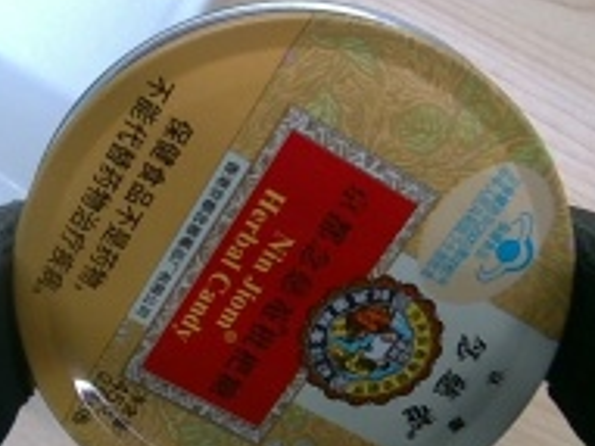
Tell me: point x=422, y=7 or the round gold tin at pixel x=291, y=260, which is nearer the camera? round gold tin at pixel x=291, y=260
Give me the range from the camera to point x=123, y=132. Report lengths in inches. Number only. 2.6
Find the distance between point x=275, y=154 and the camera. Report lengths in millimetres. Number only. 68
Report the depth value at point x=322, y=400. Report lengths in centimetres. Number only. 7.8
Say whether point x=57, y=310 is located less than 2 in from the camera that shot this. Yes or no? no
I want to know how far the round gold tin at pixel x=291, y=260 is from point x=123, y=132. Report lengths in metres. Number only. 0.022
